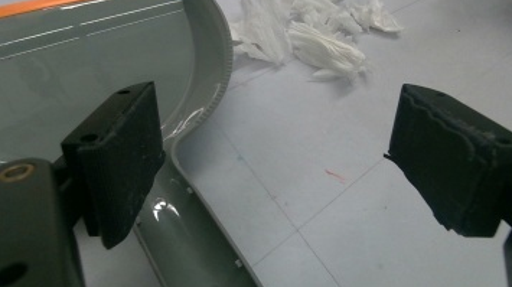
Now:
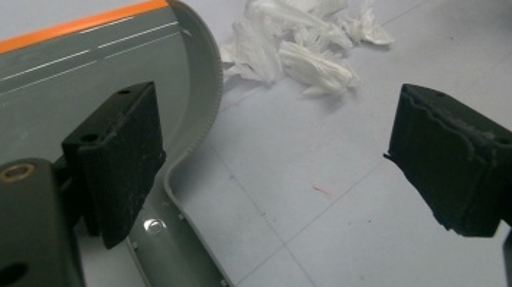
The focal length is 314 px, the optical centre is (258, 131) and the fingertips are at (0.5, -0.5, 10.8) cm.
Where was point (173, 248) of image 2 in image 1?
[182, 228]
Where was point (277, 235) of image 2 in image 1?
[289, 220]
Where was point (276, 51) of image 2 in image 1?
[285, 30]
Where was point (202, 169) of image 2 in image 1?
[208, 149]
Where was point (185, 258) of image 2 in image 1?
[194, 241]
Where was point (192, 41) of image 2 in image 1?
[198, 20]
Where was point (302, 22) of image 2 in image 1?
[312, 3]
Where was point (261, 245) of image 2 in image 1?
[273, 230]
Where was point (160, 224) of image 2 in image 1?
[168, 204]
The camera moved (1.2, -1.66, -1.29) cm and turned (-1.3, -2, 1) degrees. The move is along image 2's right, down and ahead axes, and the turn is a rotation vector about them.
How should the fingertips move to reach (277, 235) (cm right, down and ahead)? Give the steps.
Same point in image 1: (289, 220)
Lens distortion: small
Without the rotation = (289, 220) rotated by (1.3, 2, -1) degrees = (301, 212)
Shift in x = 301 - 277 = 24 px
Pixels from centre = 301 - 258 = 43 px
Depth = (focal length × move right - pixels from centre × move ahead) / shift = (314 × 1.2 - 43 × (-1.29)) / 24 = (376.8 - (-55.47)) / 24 = 432.27 / 24 = 18.0 cm
Right of the camera = (x - centre x) × depth / focal length = (277 - 258) × 18.0 / 314 = 1.1 cm
Down from the camera = (y - centre y) × depth / focal length = (235 - 131) × 18.0 / 314 = 6.0 cm
From the fingertips = (right, down, depth) - fingertips = (1.1, 6.0, 18.0) - (0.5, -0.5, 10.8) = (0.6, 6.5, 7.2) cm
Is that point where the fingertips would close? no
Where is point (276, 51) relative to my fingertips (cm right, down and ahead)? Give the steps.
Same point in image 1: (285, 30)
Lens distortion: small
Without the rotation = (285, 30) rotated by (1.3, 2, -1) degrees = (294, 21)
Shift in y = 21 - 51 = -30 px
Pixels from centre = 21 - 131 = -110 px
Depth = (focal length × move down - pixels from centre × move ahead) / shift = (314 × (-1.66) - (-110) × (-1.29)) / (-30) = (-521.24 - 141.9) / (-30) = -663.14 / (-30) = 22.1 cm
Right of the camera = (x - centre x) × depth / focal length = (276 - 258) × 22.1 / 314 = 1.3 cm
Down from the camera = (y - centre y) × depth / focal length = (51 - 131) × 22.1 / 314 = -5.6 cm
From the fingertips = (right, down, depth) - fingertips = (1.3, -5.6, 22.1) - (0.5, -0.5, 10.8) = (0.8, -5.1, 11.3) cm
Is that point where the fingertips would close? no
